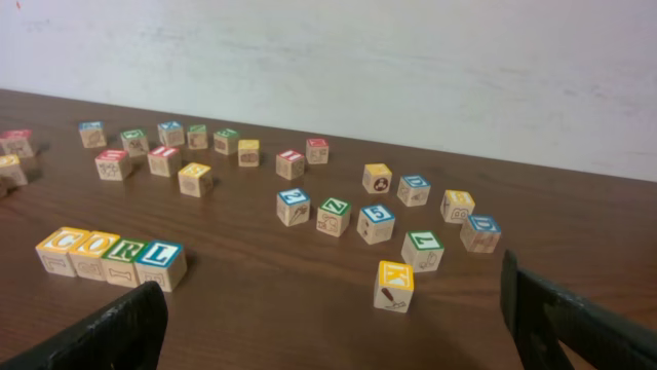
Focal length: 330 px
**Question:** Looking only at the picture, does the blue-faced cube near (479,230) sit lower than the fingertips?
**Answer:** No.

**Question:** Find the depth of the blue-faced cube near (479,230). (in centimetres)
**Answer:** Depth: 36.2 centimetres.

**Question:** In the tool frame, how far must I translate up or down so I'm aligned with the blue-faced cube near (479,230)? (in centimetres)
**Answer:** You'd move 12.6 centimetres down.

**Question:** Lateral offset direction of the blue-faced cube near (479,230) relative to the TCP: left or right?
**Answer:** Right.

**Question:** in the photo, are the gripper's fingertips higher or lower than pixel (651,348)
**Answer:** The gripper's fingertips are higher in the photo.

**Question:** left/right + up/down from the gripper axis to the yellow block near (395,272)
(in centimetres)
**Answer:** It's 6.2 centimetres right and 12.6 centimetres down in the gripper's frame.

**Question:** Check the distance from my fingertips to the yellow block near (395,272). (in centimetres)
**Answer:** Distance is 21.8 centimetres.

